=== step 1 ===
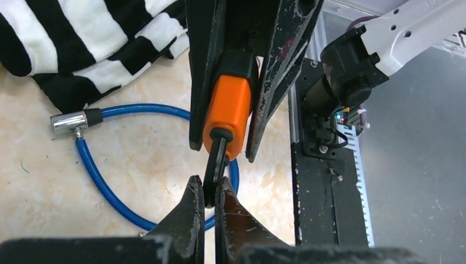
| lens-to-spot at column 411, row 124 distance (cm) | 62.9 |
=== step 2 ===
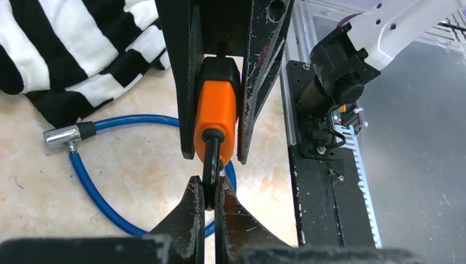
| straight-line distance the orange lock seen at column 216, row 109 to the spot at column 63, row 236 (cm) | 29.2 |
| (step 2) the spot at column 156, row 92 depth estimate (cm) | 46.8 |
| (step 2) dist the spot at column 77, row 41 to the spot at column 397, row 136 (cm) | 56.7 |
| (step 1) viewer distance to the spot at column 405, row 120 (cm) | 62.9 |
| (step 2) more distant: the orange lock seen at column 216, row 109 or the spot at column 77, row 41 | spot at column 77, row 41 |
